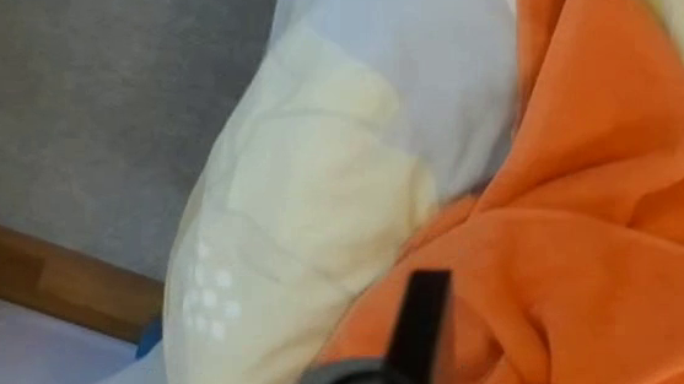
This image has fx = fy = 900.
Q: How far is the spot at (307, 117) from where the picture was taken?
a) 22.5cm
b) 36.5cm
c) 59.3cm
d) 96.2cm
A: c
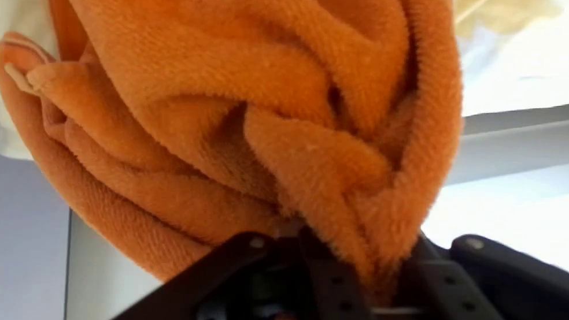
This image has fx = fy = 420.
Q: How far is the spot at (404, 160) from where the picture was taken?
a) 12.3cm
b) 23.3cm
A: a
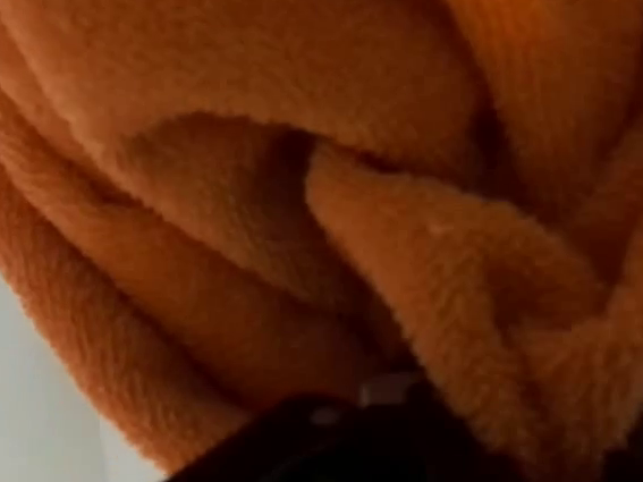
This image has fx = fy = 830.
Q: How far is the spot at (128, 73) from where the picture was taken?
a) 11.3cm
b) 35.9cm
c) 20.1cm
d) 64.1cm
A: a
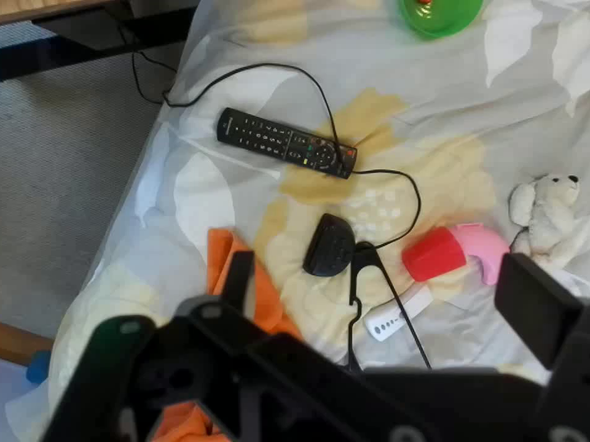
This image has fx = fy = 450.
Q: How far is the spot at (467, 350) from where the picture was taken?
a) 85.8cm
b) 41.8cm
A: a
